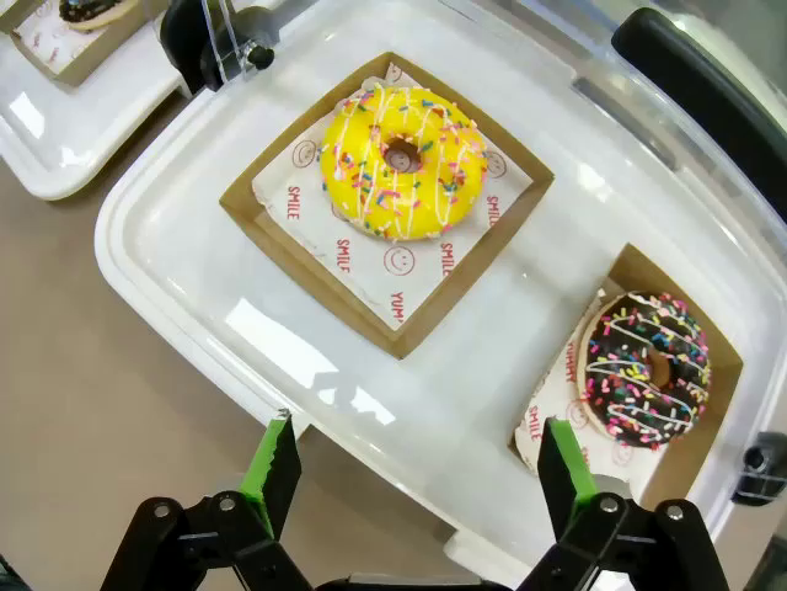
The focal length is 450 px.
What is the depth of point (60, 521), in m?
0.21
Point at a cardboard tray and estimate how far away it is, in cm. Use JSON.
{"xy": [239, 200], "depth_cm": 22.8}
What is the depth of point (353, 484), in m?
0.24
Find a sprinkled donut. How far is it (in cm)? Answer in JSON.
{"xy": [643, 368], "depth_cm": 22.1}
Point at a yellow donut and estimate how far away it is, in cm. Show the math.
Position in the image: (395, 203)
Edges: (334, 121), (471, 207)
Size in the image = sqrt((471 - 334)^2 + (207 - 121)^2) = 162 px
True size ≈ 9.0 cm
Depth = focal length * true size / size in the image = 450 * 9.0 / 162 = 25.0 cm
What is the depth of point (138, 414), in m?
0.23
